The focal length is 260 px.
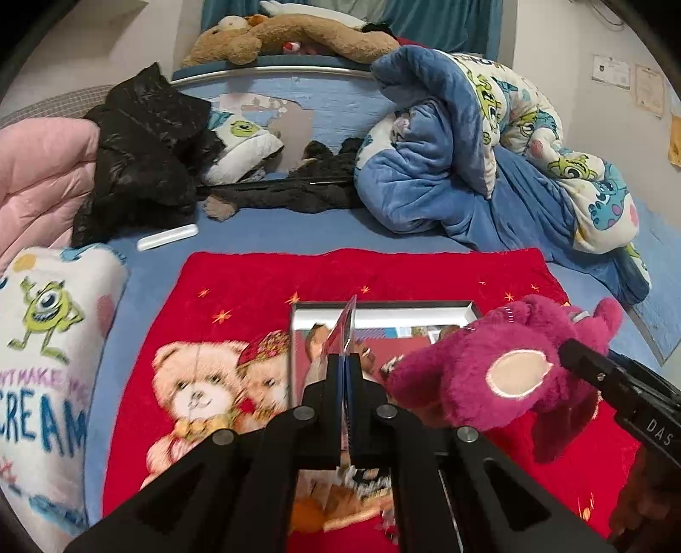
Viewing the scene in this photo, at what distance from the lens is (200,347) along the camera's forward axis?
33.0 cm

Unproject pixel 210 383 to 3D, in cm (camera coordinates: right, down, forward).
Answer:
(-17.1, 11.8, 29.3)

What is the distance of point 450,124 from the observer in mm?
510

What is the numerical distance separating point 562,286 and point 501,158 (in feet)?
1.44

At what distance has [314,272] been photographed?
48.0 centimetres

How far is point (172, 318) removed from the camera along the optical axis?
14.12 inches

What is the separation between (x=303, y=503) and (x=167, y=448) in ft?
0.56

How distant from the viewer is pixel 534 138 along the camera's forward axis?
25.81 inches

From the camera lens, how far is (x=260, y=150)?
0.81 meters

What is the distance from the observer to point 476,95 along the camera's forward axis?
433mm

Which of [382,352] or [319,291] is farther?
[319,291]

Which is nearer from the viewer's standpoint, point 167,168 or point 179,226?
point 167,168

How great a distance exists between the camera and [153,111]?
495 millimetres

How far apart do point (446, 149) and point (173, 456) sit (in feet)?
2.61

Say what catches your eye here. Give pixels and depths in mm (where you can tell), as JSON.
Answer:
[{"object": "thin clear plastic packet", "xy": [342, 329]}, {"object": "blue duvet", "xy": [467, 161], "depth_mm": 559}, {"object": "white stick", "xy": [167, 237], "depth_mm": 534}, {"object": "shallow black-rimmed box", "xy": [383, 307], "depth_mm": 405}, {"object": "red teddy-print blanket", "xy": [238, 289], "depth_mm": 429}, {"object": "pink quilt", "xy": [38, 169]}]

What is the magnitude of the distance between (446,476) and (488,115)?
0.73m

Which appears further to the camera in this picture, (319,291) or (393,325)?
(319,291)

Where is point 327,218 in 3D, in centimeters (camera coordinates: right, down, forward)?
(-3.8, -20.8, 71.3)
